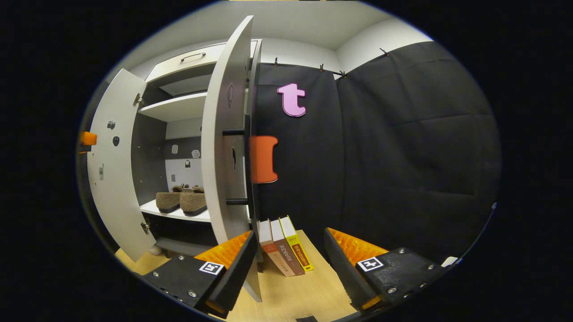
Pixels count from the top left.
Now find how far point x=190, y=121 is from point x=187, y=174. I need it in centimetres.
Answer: 32.0 centimeters.
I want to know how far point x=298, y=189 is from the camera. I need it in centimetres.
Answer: 77.0 centimeters.
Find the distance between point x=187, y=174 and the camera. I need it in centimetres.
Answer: 62.2 centimeters.
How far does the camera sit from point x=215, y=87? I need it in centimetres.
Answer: 13.5 centimeters.
